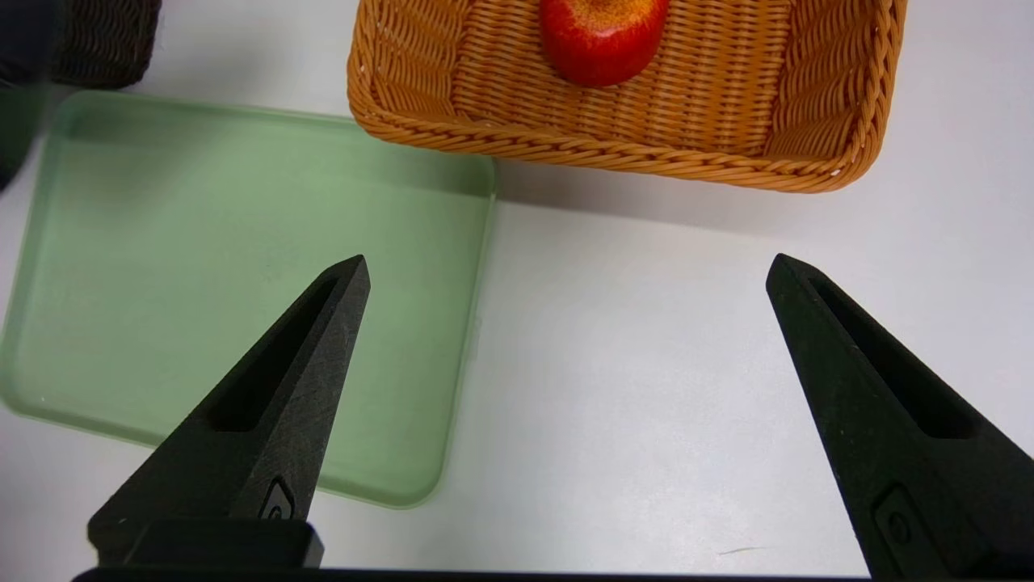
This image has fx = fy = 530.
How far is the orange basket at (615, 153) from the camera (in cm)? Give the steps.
Real size ~ 29.1 cm
Opposite edges: (348, 97), (893, 97)
Size in the image = 893 - 348 = 545 px
Distance = focal length * real size / size in the image = 530 * 29.1 / 545 = 28.3 cm
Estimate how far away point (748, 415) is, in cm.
34.5
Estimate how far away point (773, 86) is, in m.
0.34
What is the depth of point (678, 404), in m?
0.35
